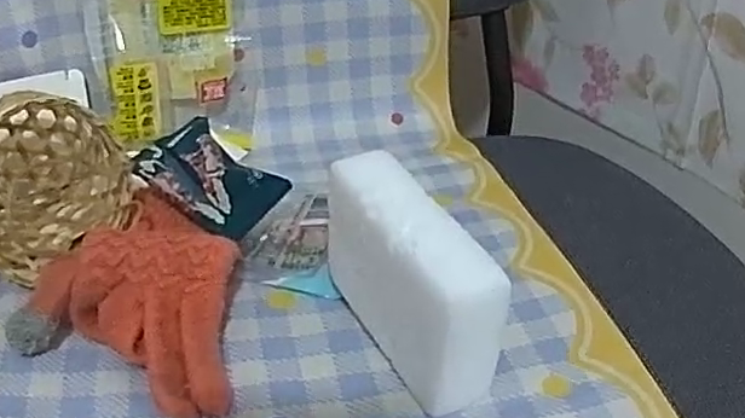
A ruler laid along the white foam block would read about 112 millimeters.
